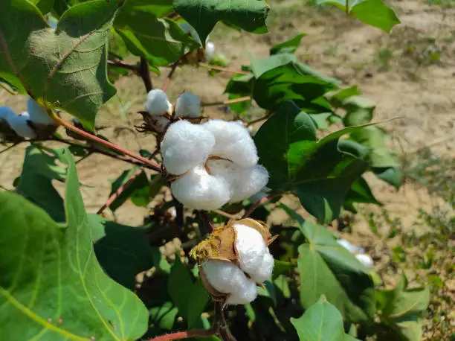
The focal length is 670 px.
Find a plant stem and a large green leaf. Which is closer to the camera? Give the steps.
Plant stem: at (105, 143), depth ≈ 45.8 cm
Large green leaf: at (309, 161), depth ≈ 50.9 cm
Compare the depths: 45.8 < 50.9
Answer: plant stem
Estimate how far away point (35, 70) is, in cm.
42.6
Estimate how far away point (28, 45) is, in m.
0.41
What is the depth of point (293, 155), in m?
0.51
